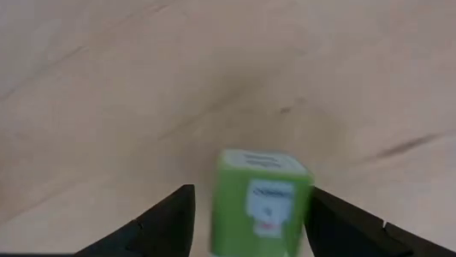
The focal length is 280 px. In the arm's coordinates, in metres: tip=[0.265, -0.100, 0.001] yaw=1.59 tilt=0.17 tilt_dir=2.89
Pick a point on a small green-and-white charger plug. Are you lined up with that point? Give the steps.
Small green-and-white charger plug: at (259, 215)
Going straight down, the gripper lands at: (240, 197)
Offset right in the picture ≈ 0.002 m
Offset up in the picture ≈ 0.004 m
Picture right, in the arm's axes = (cos(yaw), sin(yaw)) = (cos(1.59), sin(1.59)) = (-0.019, 1.000)
Picture up, in the arm's axes = (-sin(yaw), cos(yaw)) = (-1.000, -0.019)
Move = offset right * picture right + offset up * picture up = 0.002 * (-0.019, 1.000) + 0.004 * (-1.000, -0.019) = (-0.004, 0.002) m
Target = tip + move = (0.265, -0.100) + (-0.004, 0.002) = (0.261, -0.098) m
Distance to move = sqrt((-0.004)^2 + 0.002^2) = 0.004 m
Lined up (within 0.02 m)? 0.004 < 0.02, so yes
